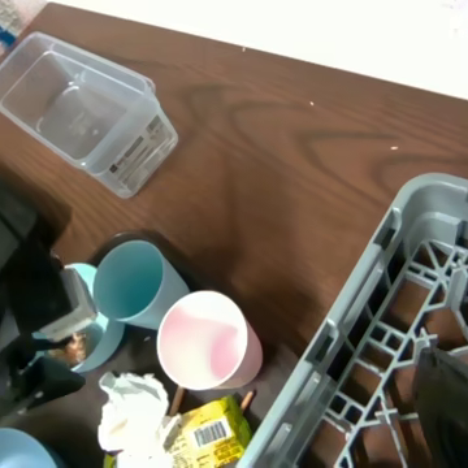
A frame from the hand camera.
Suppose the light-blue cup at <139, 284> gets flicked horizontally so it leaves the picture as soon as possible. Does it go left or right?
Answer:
Left.
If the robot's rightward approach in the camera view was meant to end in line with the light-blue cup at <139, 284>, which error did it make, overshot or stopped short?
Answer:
Overshot.
